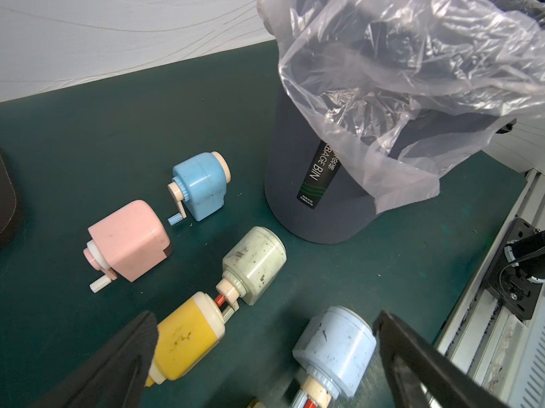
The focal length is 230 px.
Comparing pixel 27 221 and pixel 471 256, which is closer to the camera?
pixel 27 221

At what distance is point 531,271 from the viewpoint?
384mm

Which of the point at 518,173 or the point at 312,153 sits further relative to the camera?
the point at 518,173

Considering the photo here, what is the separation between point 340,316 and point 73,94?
1.944ft

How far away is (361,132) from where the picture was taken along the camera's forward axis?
0.506ft

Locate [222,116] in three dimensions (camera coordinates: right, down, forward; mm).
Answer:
(-108, -175, 481)

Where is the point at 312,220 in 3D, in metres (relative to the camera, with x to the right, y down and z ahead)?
(0.053, 0.021, 0.311)

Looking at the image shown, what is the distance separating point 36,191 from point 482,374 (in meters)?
0.67

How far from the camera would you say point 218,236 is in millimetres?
348

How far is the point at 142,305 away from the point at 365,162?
0.30 metres

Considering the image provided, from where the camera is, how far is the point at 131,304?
0.28 metres

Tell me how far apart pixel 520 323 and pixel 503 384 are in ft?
0.34

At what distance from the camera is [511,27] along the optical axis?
0.10 m

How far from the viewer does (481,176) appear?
1.778 ft

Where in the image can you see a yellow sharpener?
(184,339)

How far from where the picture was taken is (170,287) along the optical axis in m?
0.30

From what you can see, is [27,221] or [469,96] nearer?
[469,96]

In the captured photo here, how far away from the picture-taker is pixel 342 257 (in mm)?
368
